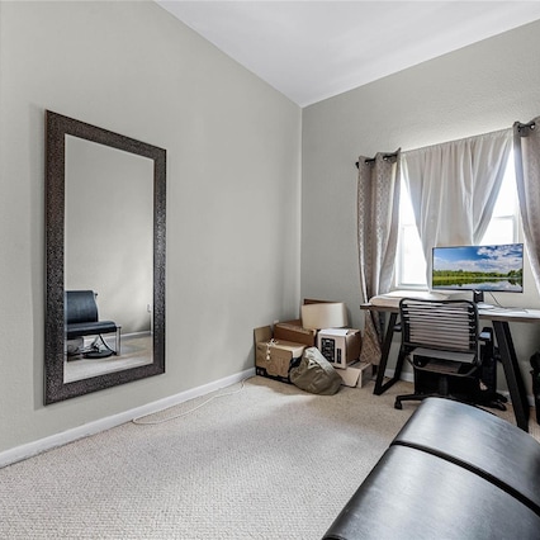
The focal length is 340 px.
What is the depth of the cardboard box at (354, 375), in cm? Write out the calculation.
Endpoints: (336, 370), (372, 370)
Physical size: about 31.7 cm
Size in the image = 372 - 336 = 36 px
Distance from the camera = focal length * physical size / size in the image = 340 * 31.7 / 36 = 299.4 cm
